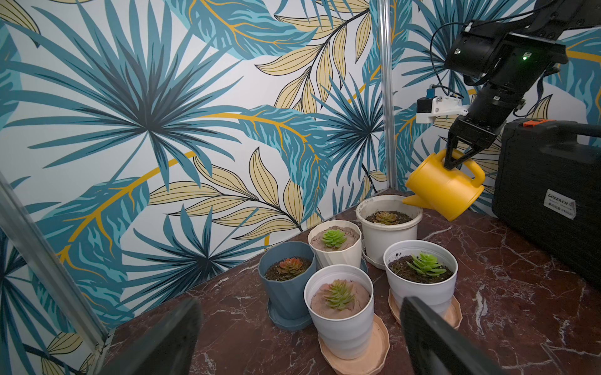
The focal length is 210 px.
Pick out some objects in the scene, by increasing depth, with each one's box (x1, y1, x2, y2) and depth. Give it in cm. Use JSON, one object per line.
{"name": "white flower pot", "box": [304, 264, 374, 360], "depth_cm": 36.0}
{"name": "white flower pot", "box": [383, 240, 458, 317], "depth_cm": 37.3}
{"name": "green succulent plant", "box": [324, 279, 355, 311], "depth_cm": 40.9}
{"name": "green succulent plant", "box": [407, 253, 446, 277], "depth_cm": 41.2}
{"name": "beige plant saucer", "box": [388, 290, 462, 330], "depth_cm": 43.0}
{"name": "blue flower pot", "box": [259, 242, 317, 330], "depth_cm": 44.9}
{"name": "blue plant saucer", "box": [267, 300, 312, 331], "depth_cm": 46.8}
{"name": "white flower pot", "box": [308, 220, 362, 268], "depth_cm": 49.6}
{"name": "green succulent plant", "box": [277, 258, 304, 279], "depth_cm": 49.7}
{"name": "green succulent plant", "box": [322, 229, 347, 248], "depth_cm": 53.8}
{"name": "white flower pot", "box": [356, 195, 423, 270], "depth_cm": 53.8}
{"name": "green succulent plant", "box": [375, 212, 398, 225], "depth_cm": 58.8}

